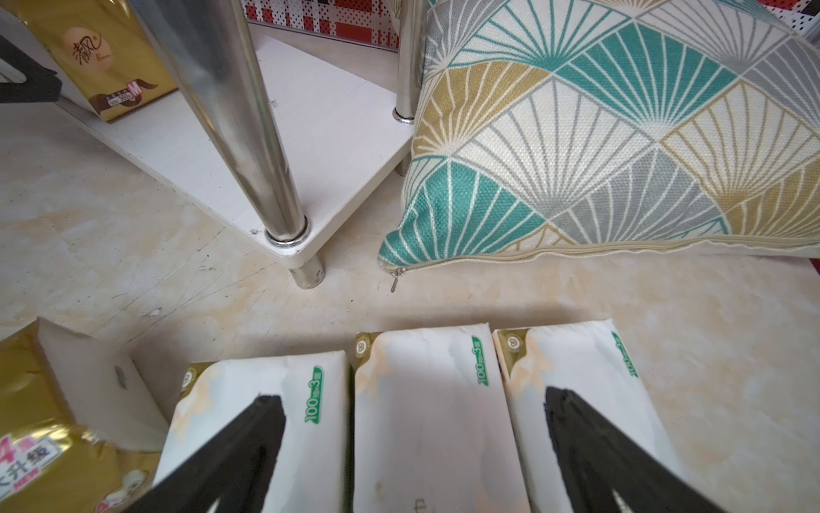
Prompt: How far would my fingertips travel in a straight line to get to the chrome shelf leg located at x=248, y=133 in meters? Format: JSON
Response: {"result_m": 0.133}

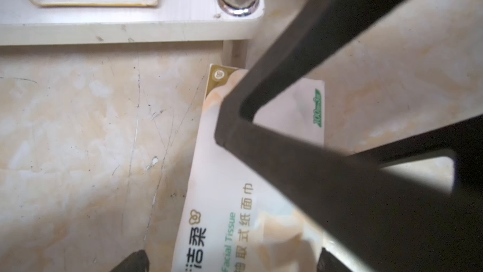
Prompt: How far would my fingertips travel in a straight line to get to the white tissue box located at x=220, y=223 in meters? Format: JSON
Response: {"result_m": 0.018}

